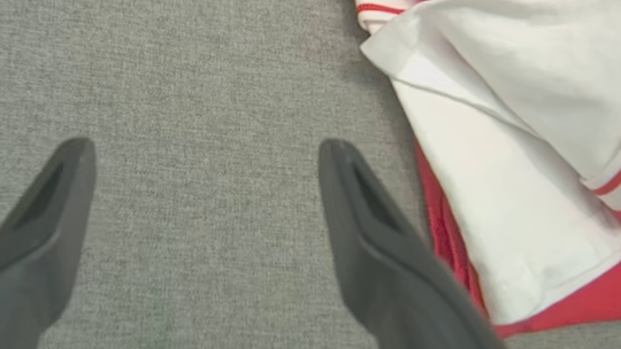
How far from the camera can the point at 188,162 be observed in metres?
0.194

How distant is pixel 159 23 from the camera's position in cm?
20.1

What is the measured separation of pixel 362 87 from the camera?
23.7 centimetres

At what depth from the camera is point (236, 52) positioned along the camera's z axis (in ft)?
0.699

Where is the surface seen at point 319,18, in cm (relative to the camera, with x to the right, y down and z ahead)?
(0.4, -6.5, 23.6)

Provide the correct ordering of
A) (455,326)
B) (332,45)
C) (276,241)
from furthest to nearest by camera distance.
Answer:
(332,45)
(276,241)
(455,326)

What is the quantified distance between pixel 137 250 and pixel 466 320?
129mm

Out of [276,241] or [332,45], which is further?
[332,45]

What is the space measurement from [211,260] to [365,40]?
4.55 inches

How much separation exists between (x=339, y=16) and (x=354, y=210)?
0.547 feet

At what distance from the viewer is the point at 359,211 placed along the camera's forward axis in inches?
3.58

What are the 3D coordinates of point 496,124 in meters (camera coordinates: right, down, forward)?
(0.074, -0.021, 0.246)

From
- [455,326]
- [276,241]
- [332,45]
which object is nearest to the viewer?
[455,326]

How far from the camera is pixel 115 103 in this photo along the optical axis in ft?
0.609

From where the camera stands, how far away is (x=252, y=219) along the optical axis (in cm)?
20.2

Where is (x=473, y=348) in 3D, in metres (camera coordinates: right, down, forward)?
(0.019, 0.020, 0.073)

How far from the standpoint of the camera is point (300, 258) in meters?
0.208

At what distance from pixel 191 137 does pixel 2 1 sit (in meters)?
0.082

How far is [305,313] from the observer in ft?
0.675

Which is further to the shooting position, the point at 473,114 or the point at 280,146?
the point at 473,114

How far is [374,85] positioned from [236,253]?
9.3 centimetres

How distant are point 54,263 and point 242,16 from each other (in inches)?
6.35

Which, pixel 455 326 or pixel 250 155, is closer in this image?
pixel 455 326
